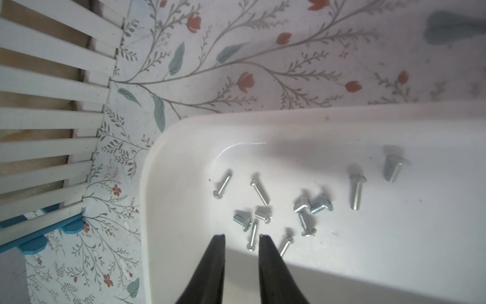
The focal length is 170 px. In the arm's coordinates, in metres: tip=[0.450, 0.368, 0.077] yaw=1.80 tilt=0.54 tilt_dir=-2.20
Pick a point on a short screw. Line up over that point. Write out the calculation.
Short screw: pixel (255, 183)
Spot straight below the gripper: (266, 207)
Gap right in the image ≈ -0.010 m
Gap up in the image ≈ 0.020 m
Image right, in the arm's axes = (cos(yaw), sin(yaw)) = (cos(1.80), sin(1.80)) = (-0.227, 0.974)
Image up, in the arm's axes = (-sin(yaw), cos(yaw)) = (-0.974, -0.227)
Move = gap right × image right + gap up × image up = -0.010 × (-0.227, 0.974) + 0.020 × (-0.974, -0.227) = (-0.017, -0.014) m
Target = tip + move = (0.450, 0.368) + (-0.017, -0.014) = (0.433, 0.354) m
Distance to move = √((-0.017)² + (-0.014)²) = 0.022 m
Lined up before the move (within 0.02 m)? 0.022 ≥ 0.02, so no
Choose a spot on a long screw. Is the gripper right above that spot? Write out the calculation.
Long screw: pixel (218, 192)
Spot straight below the gripper: (266, 207)
Gap right in the image ≈ -0.044 m
Gap up in the image ≈ 0.008 m
Image right, in the arm's axes = (cos(yaw), sin(yaw)) = (cos(1.80), sin(1.80)) = (-0.227, 0.974)
Image up, in the arm's axes = (-sin(yaw), cos(yaw)) = (-0.974, -0.227)
Move = gap right × image right + gap up × image up = -0.044 × (-0.227, 0.974) + 0.008 × (-0.974, -0.227) = (0.002, -0.045) m
Target = tip + move = (0.450, 0.368) + (0.002, -0.045) = (0.452, 0.323) m
Distance to move = √(0.002² + (-0.045)²) = 0.045 m
Lined up (within 0.02 m)? 0.045 ≥ 0.02, so no
